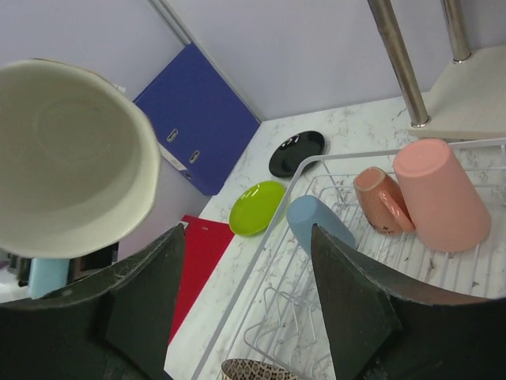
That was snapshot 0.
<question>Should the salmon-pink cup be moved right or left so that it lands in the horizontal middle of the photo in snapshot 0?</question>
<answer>Left</answer>
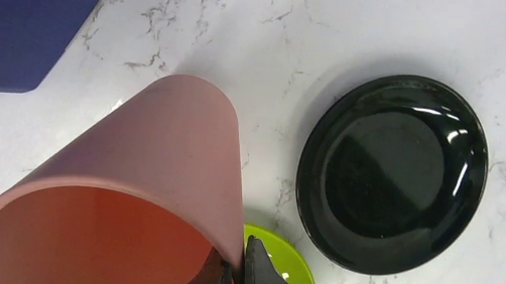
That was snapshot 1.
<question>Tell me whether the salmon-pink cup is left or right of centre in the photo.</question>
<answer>Left</answer>
